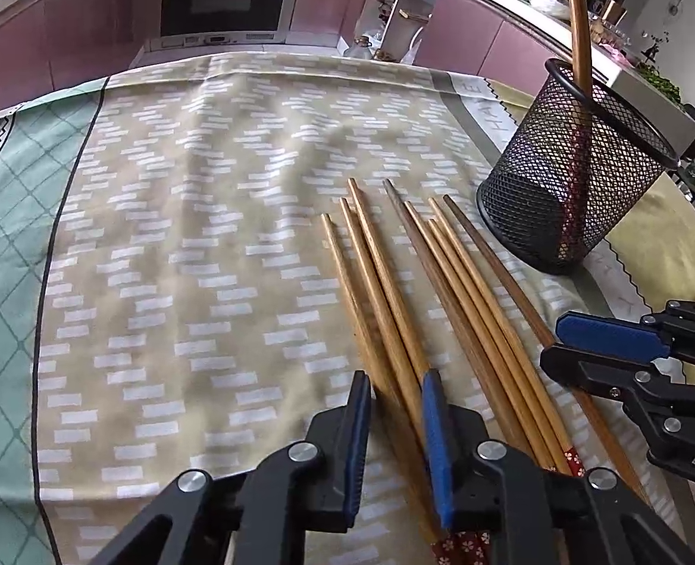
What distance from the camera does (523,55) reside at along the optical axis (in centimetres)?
74.8

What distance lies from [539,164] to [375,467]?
157mm

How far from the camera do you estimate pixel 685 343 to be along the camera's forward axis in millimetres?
121

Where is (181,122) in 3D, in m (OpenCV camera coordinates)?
(-0.105, -0.097, 0.195)

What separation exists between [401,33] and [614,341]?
177.5cm

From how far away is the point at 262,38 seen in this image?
6.359 ft

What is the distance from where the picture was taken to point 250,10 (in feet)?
5.71

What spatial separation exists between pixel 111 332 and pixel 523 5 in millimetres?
1088

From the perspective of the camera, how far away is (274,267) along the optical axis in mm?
153

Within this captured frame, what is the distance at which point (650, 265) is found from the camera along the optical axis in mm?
227

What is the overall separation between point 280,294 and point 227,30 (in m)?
2.42

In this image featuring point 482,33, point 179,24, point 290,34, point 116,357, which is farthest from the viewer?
point 290,34

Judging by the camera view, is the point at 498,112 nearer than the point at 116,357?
No

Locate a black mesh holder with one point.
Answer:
[573, 190]

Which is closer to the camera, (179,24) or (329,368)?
(329,368)

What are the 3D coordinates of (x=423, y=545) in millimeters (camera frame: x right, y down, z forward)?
(23, 90, 100)

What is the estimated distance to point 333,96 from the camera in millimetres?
246

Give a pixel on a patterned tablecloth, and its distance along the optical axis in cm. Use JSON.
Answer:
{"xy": [180, 237], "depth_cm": 15.1}

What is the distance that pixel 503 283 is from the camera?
6.94 inches
